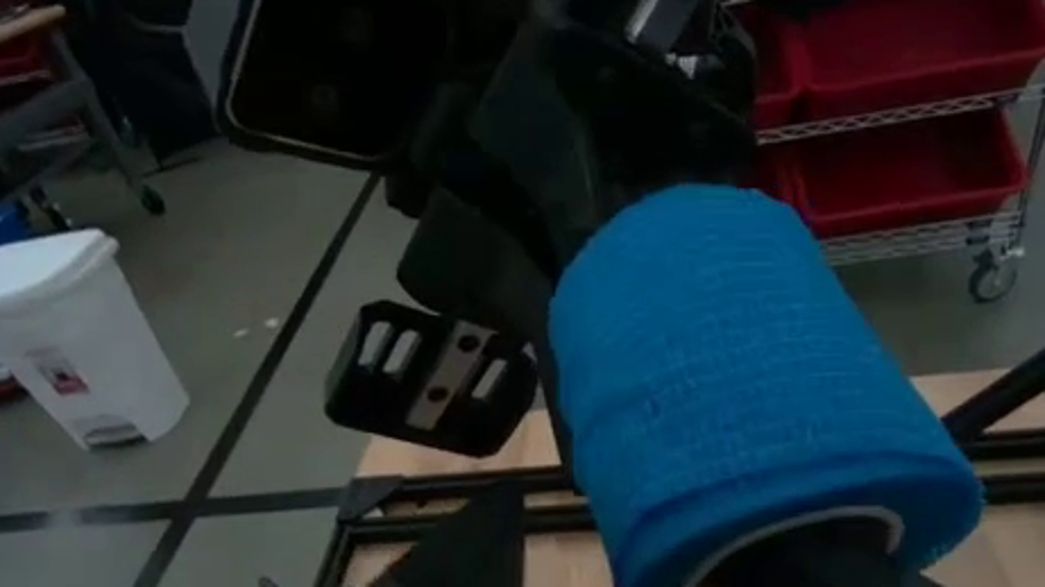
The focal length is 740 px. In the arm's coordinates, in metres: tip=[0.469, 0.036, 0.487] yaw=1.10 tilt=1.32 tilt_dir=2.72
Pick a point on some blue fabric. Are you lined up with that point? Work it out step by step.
Blue fabric: pixel (749, 415)
Where the gripper would land, going straight down: (627, 512)
Error right in the image ≈ 0.016 m
Error up in the image ≈ -0.014 m, ignoring height (the point only appears above the landing spot because of the viewpoint)
Image right, in the arm's axes = (cos(yaw), sin(yaw)) = (cos(1.10), sin(1.10)) = (0.454, 0.891)
Image up, in the arm's axes = (-sin(yaw), cos(yaw)) = (-0.891, 0.454)
Move = error right × image right + error up × image up = 0.016 × (0.454, 0.891) + (-0.014) × (-0.891, 0.454) = (0.020, 0.008) m
New position = tip + move = (0.469, 0.036) + (0.020, 0.008) = (0.489, 0.044) m
Length of the move = √(0.020² + 0.008²) = 0.022 m
Lined up (within 0.02 m)? 0.022 ≥ 0.02, so no
